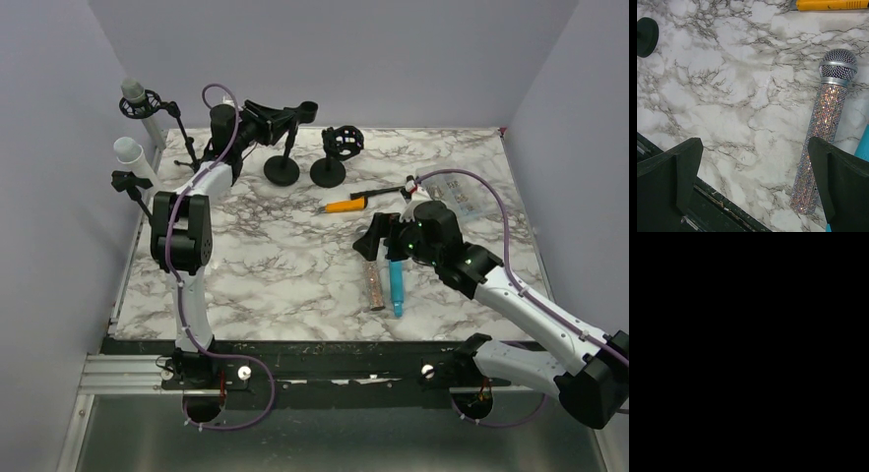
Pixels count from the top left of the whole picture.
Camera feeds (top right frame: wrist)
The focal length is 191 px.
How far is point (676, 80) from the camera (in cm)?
45.8
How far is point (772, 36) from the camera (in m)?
0.345
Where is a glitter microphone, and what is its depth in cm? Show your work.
Position in the image: (826, 130)
Opposite edges: (795, 210), (844, 49)
Apparent size = √((844 - 795)² + (210 - 49)²) = 168 px
Actual size ≈ 23.0 cm
Depth = focal length × actual size / apparent size = 191 × 23.0 / 168 = 26.1 cm
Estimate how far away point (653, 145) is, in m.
0.488
